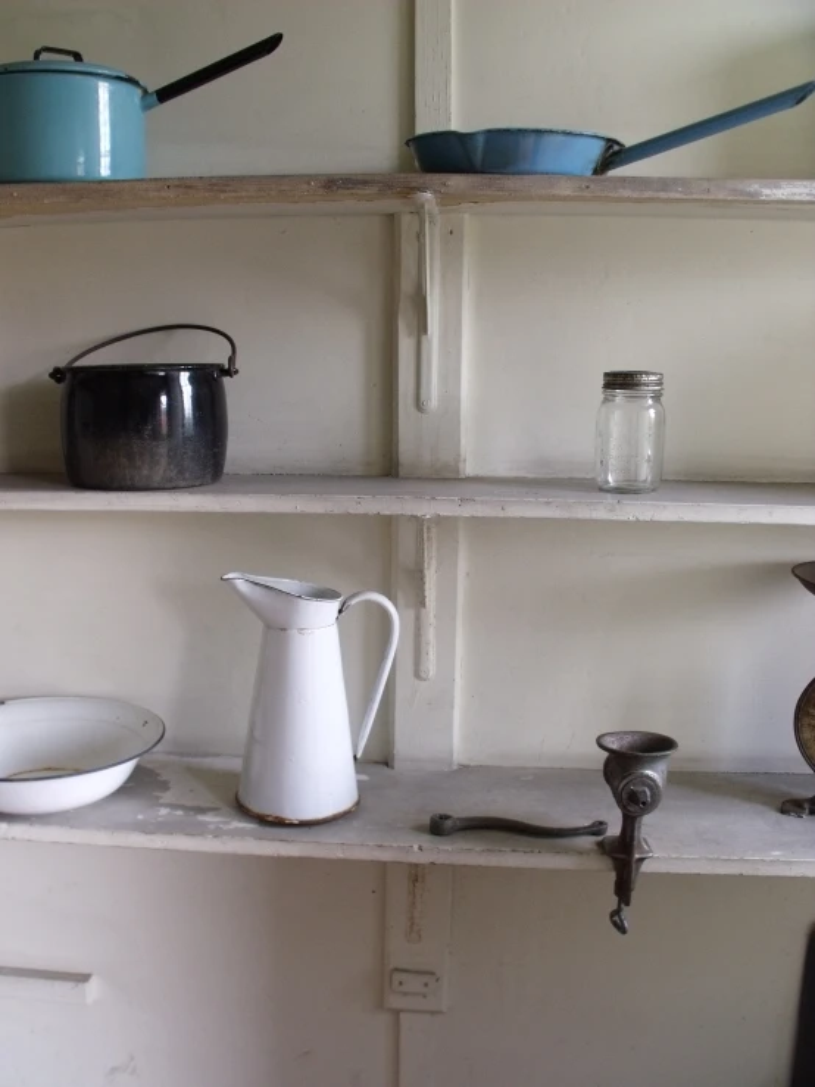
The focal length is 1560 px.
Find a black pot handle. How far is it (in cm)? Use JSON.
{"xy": [149, 331], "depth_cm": 235.2}
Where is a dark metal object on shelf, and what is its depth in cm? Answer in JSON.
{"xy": [634, 805], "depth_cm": 211.6}
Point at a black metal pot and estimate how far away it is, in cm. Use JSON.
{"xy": [144, 419], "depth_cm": 213.9}
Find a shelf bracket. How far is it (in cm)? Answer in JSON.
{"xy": [427, 305], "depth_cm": 227.2}
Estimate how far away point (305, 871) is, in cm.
253.0
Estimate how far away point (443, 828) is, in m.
2.21
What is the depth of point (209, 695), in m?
2.48
